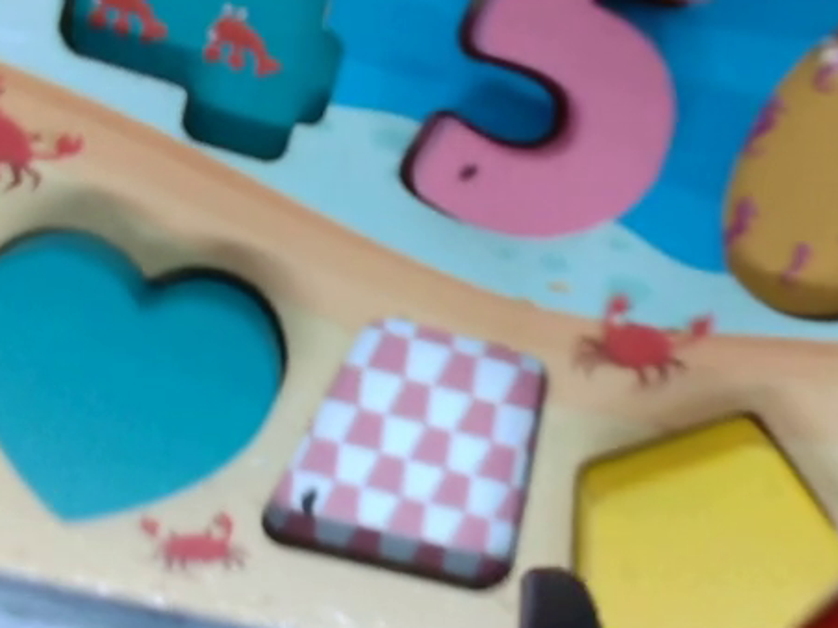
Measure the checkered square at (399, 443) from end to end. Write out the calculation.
Real span ≈ 2.9 cm
Endpoints: (312, 421), (528, 477)
Span in pixels = √((528 - 312)² + (477 - 421)²) = 223 px
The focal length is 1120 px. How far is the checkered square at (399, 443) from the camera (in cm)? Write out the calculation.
Depth = focal length × real span / span in pixels = 1120 × 2.9 / 223 = 14.6 cm
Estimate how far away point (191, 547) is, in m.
0.148
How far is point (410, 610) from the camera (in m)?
0.153
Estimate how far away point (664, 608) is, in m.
0.152
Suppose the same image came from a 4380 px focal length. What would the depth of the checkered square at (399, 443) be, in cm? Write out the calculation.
Depth = focal length × real span / span in pixels = 4380 × 2.9 / 223 = 57.0 cm
